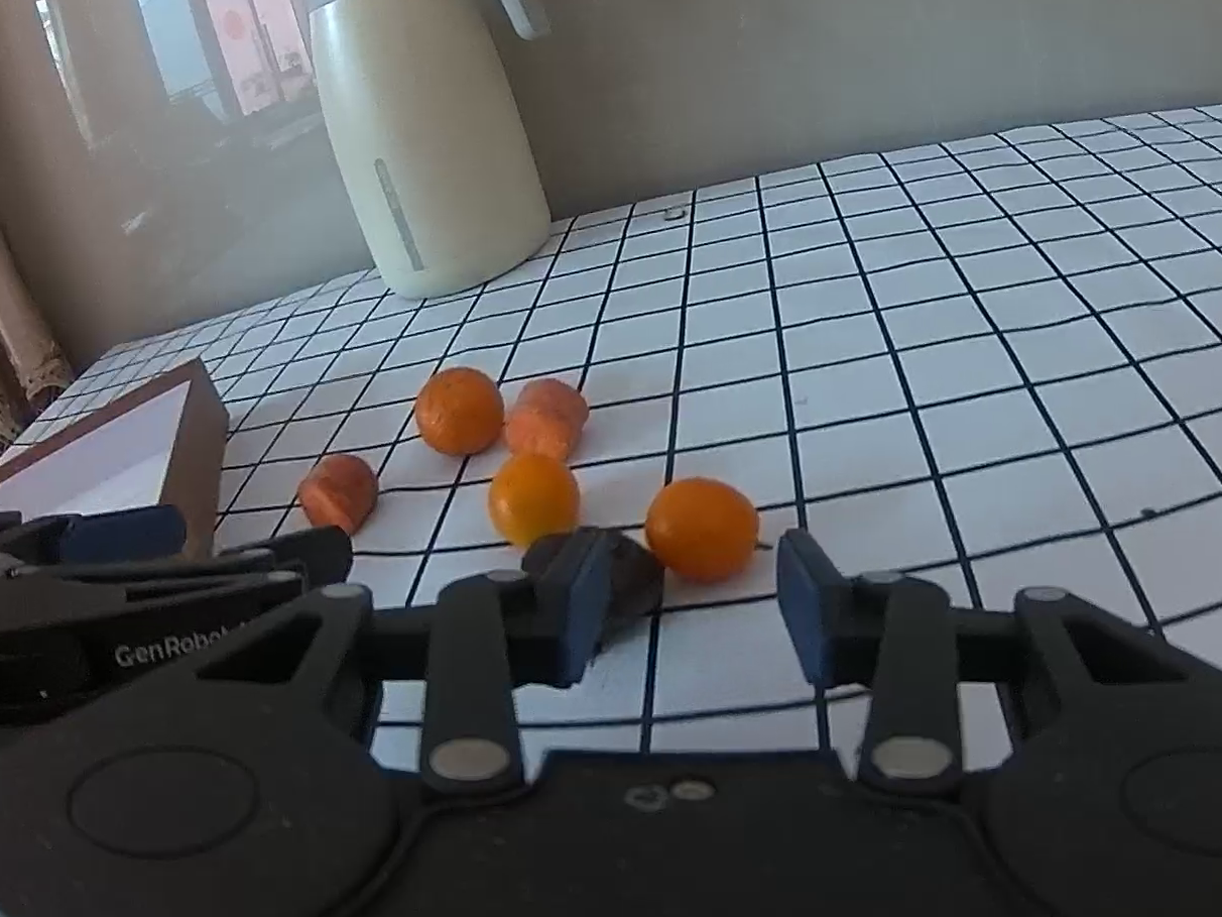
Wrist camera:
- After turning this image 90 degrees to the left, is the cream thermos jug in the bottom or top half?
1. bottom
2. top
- 1.
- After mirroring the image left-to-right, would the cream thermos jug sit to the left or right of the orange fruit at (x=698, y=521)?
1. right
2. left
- 1.
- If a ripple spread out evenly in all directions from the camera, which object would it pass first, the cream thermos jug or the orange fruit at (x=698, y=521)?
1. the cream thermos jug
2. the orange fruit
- 2.
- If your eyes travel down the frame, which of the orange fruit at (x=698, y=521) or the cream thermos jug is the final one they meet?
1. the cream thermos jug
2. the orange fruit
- 2.
